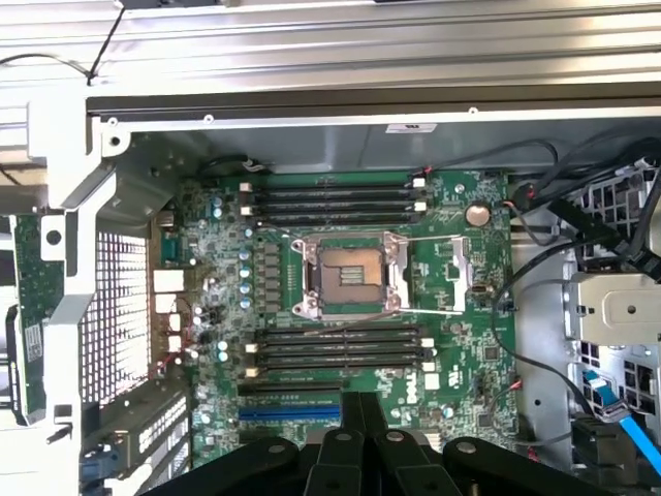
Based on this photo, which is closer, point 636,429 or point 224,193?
point 636,429

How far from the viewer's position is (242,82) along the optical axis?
1.245 ft

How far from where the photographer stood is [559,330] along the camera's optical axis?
0.368 metres

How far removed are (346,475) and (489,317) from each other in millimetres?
303

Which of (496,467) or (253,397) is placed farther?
(253,397)

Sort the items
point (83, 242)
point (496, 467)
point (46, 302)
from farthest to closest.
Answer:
1. point (46, 302)
2. point (83, 242)
3. point (496, 467)

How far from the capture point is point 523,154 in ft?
0.992

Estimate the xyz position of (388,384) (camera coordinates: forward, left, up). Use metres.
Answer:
(0.355, -0.052, -0.115)

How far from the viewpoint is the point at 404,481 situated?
0.082 metres

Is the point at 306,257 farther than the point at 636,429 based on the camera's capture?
Yes

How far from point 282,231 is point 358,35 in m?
0.199

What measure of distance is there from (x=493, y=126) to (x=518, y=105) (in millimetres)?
27

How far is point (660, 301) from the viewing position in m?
0.273

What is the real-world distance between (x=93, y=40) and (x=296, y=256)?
0.285 m

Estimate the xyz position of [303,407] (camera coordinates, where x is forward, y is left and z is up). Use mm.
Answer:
(352, 23, -134)

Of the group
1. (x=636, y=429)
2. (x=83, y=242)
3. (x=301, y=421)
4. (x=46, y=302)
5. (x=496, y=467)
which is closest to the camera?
(x=496, y=467)

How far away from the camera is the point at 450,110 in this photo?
8.28 inches

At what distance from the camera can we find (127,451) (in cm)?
24.4

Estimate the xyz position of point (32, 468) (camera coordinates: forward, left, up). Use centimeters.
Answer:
(37.0, 27.3, -19.8)

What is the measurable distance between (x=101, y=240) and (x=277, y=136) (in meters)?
0.129

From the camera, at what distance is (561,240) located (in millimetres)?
370

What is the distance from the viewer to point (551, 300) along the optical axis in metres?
0.368

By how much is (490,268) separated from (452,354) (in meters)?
0.083
